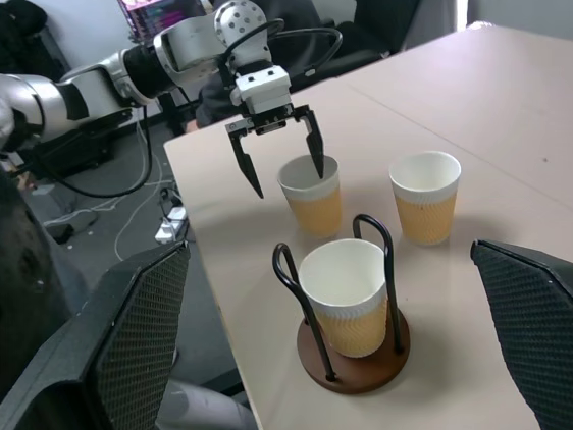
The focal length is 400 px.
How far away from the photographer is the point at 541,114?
0.575m

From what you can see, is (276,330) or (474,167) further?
(474,167)

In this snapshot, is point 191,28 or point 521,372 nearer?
point 521,372

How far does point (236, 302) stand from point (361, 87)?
54.1cm

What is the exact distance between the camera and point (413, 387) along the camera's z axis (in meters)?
0.321

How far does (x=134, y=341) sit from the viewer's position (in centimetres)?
7.0

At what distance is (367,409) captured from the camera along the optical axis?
12.51 inches

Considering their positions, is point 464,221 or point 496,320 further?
point 464,221

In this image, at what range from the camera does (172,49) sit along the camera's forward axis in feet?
1.444

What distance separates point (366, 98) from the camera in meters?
0.756

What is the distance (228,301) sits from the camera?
0.439 metres

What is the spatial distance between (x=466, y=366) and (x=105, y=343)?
32.9cm

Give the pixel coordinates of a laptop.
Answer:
(156,2)

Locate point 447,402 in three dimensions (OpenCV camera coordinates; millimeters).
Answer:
(123, 144, 307)

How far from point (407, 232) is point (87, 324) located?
1.354 feet

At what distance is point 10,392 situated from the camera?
5.8 cm

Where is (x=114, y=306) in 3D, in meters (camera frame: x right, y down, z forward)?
(-0.029, 0.016, 0.069)

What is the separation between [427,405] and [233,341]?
0.605ft
